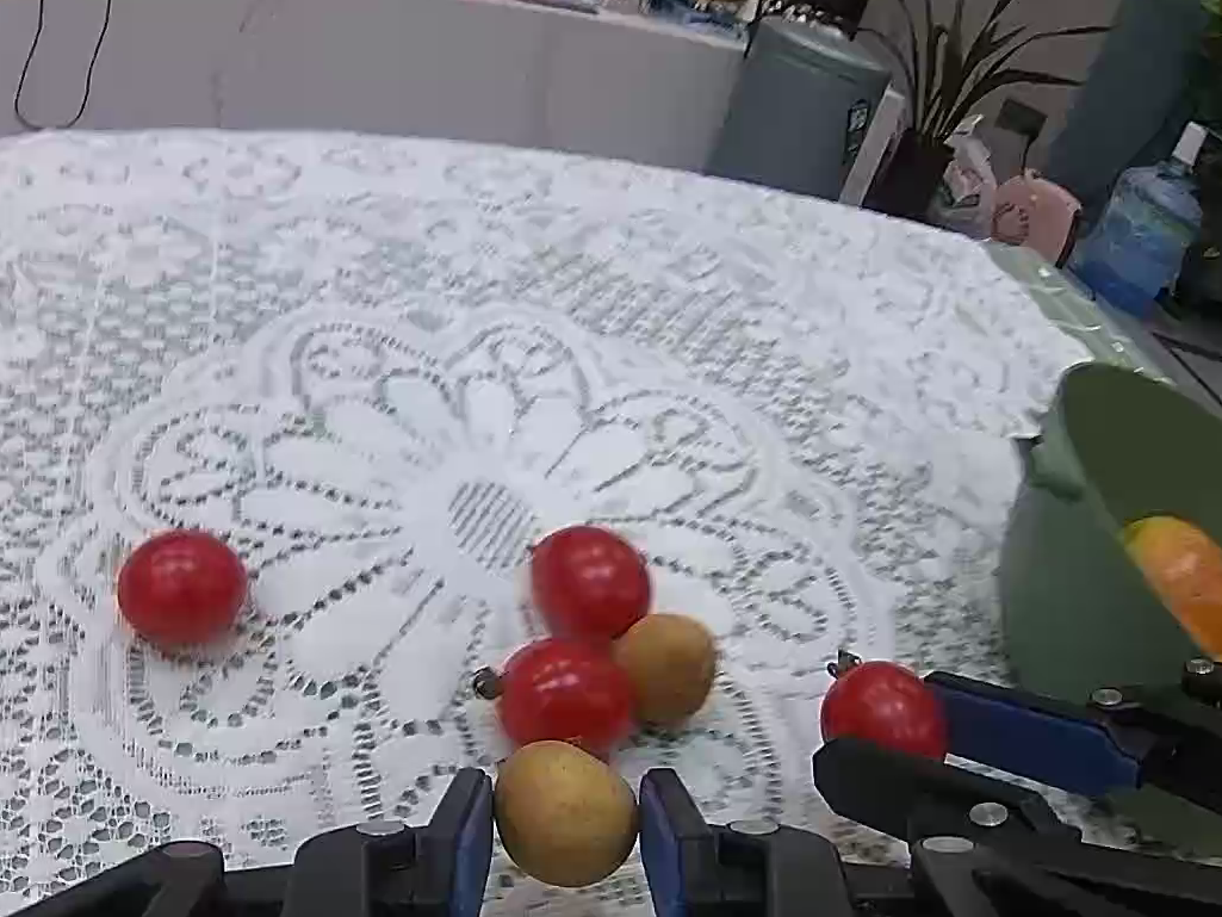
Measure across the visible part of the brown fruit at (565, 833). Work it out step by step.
Physical size ≈ 2.5 cm
Edge pixels: (565, 743), (565, 887)
Size in pixels = 887 - 743 = 144 px
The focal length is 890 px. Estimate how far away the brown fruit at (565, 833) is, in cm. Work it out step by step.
Depth = focal length * physical size / size in pixels = 890 * 2.5 / 144 = 15.5 cm
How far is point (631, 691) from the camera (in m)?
0.210
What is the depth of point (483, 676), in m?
0.209
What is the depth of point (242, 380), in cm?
28.2
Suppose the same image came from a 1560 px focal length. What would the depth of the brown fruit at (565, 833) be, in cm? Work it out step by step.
Depth = focal length * physical size / size in pixels = 1560 * 2.5 / 144 = 27.1 cm
